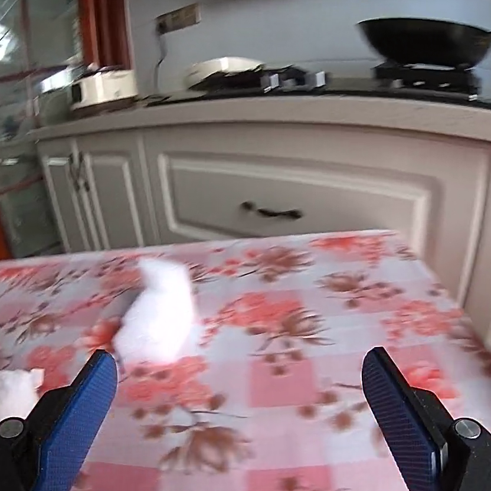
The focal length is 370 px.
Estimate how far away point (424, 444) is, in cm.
6.8
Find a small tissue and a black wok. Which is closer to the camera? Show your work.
Small tissue: pixel (153, 333), depth ≈ 31.5 cm
Black wok: pixel (402, 39), depth ≈ 54.0 cm
Compare the depths: 31.5 < 54.0
Answer: small tissue
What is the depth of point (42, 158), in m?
1.270
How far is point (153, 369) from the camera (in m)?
0.310
